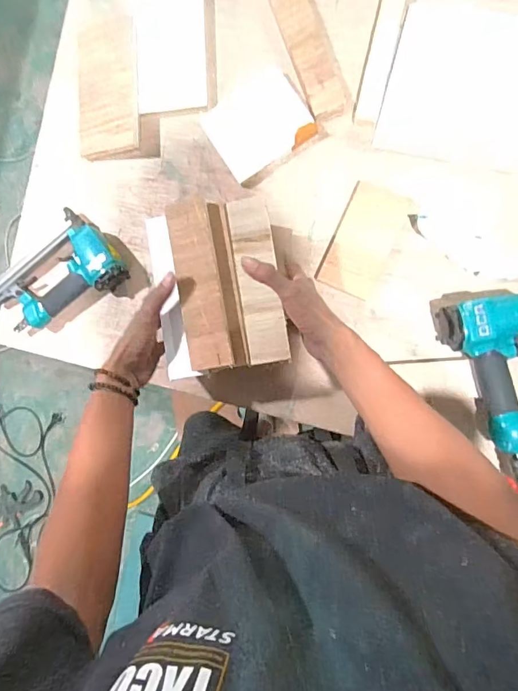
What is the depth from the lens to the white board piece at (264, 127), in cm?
63.2
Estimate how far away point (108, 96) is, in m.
0.645
